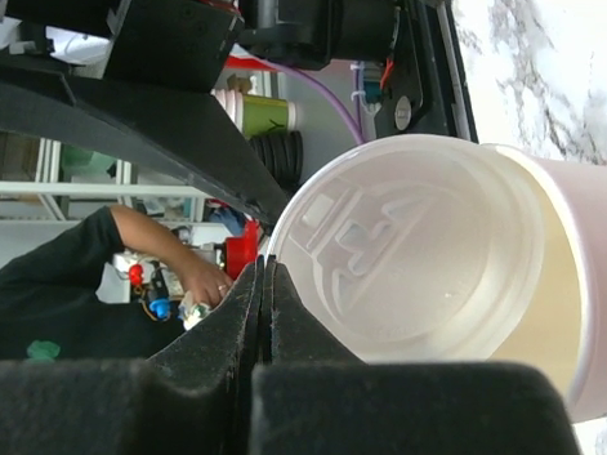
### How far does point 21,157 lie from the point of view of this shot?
1.995 m.

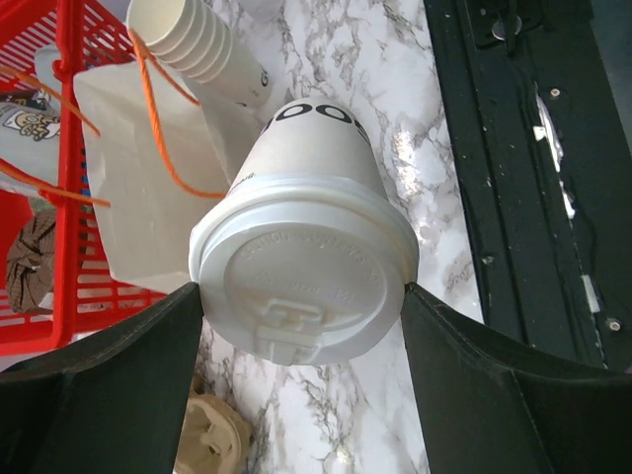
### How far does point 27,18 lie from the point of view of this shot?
0.507 m.

